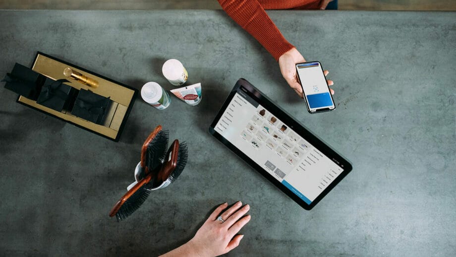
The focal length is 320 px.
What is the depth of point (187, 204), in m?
0.947
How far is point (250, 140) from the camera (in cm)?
87.3
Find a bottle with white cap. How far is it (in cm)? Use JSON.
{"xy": [155, 96], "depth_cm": 85.6}
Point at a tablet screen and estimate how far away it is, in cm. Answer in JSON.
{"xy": [276, 146], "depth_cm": 84.6}
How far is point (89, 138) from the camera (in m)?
0.969
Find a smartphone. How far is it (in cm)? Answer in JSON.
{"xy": [314, 87], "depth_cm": 88.7}
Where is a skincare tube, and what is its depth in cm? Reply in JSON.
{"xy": [189, 94], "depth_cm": 88.1}
